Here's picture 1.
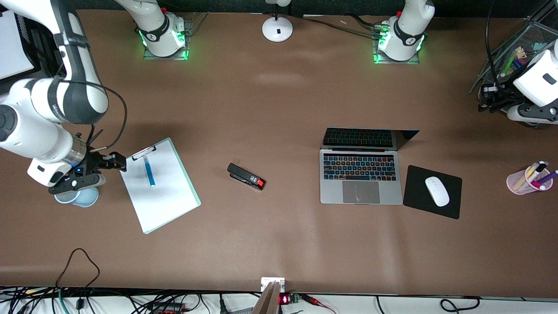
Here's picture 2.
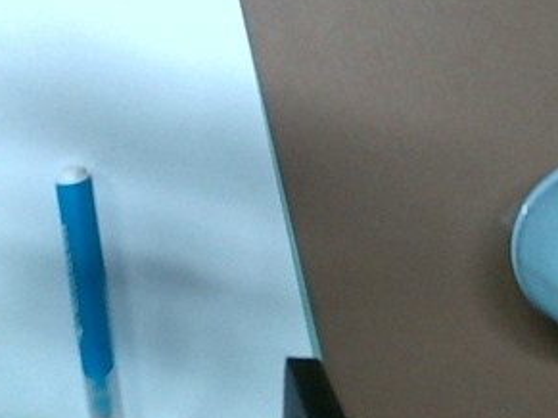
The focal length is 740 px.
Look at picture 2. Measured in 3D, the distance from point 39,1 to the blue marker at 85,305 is 6 inches.
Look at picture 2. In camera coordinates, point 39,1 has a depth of 12 inches.
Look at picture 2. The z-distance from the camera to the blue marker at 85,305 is 13 inches.
